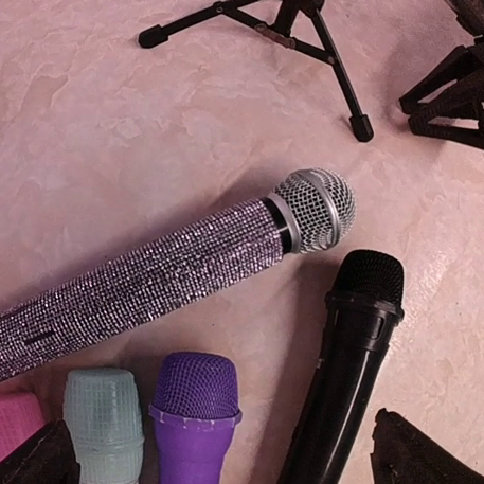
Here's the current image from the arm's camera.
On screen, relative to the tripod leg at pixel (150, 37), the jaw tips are lower.
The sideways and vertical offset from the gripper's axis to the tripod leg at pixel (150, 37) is 52 mm left and 126 mm up.
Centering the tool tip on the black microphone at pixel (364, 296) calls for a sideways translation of 79 mm right.
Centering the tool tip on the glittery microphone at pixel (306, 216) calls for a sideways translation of 47 mm right.
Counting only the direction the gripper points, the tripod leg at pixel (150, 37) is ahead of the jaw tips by 235 mm.
